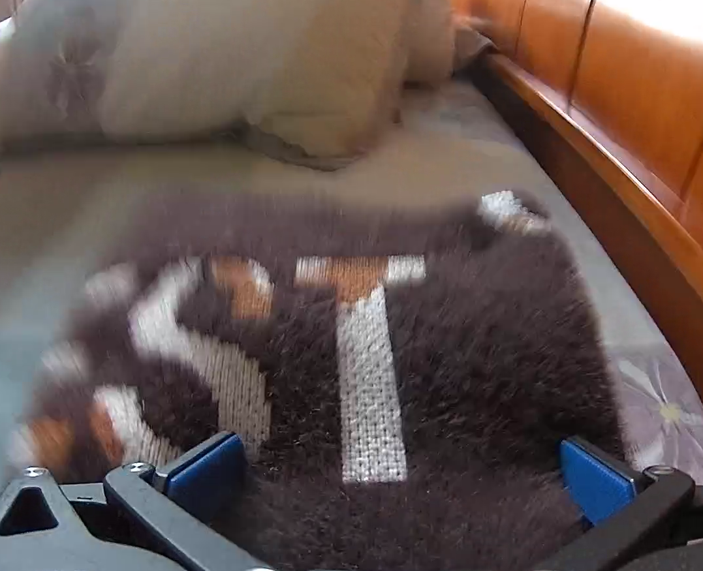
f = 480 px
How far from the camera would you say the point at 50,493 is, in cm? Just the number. 7.0
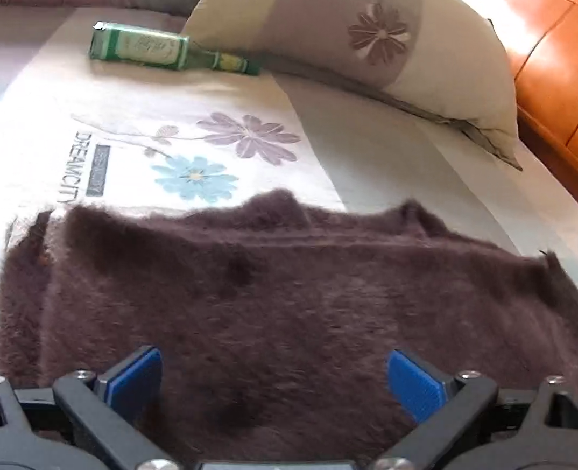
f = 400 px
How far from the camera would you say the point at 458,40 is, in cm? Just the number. 60.2
